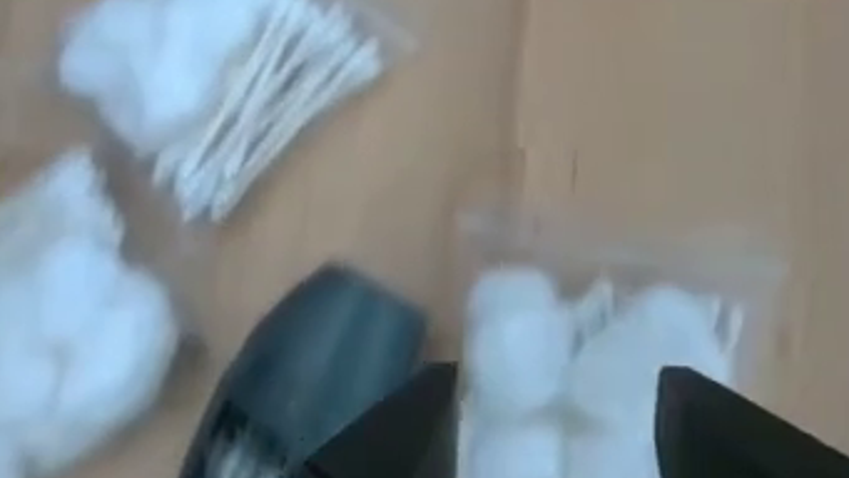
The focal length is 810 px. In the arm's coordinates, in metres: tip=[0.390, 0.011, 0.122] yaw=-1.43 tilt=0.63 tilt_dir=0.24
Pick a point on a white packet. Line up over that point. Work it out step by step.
White packet: at (578, 402)
Where the gripper would land: (566, 434)
Gap right in the image: about 0.003 m
Gap up in the image: about 0.009 m
Image right, in the arm's axes = (cos(yaw), sin(yaw)) = (cos(-1.43), sin(-1.43)) = (0.140, -0.990)
Image up, in the arm's axes = (-sin(yaw), cos(yaw)) = (0.990, 0.140)
Move = gap right * image right + gap up * image up = 0.003 * (0.140, -0.990) + 0.009 * (0.990, 0.140) = (0.009, -0.002) m
New position = tip + move = (0.390, 0.011) + (0.009, -0.002) = (0.399, 0.009) m
Length of the move = sqrt(0.009^2 + (-0.002)^2) = 0.009 m
Already lined up (within 0.02 m)? 0.009 < 0.02, so yes
